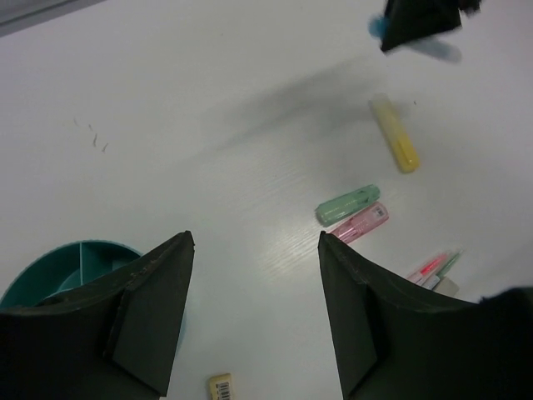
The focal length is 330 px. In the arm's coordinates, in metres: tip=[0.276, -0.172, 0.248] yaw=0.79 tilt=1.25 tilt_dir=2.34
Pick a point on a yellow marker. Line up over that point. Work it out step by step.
Yellow marker: at (405, 156)
Spot straight below the gripper: (252, 294)
Offset right in the picture: about 0.199 m
Offset up in the picture: about 0.170 m
Picture right, in the arm's axes = (cos(yaw), sin(yaw)) = (cos(0.79), sin(0.79)) = (0.704, 0.710)
Picture up, in the arm's axes = (-sin(yaw), cos(yaw)) = (-0.710, 0.704)
Move = offset right * picture right + offset up * picture up = 0.199 * (0.704, 0.710) + 0.170 * (-0.710, 0.704) = (0.019, 0.261) m
Target = tip + move = (0.276, -0.172) + (0.019, 0.261) = (0.295, 0.089) m
Distance to move = sqrt(0.019^2 + 0.261^2) = 0.262 m
Lined up before the move (within 0.02 m)? 0.262 >= 0.02, so no
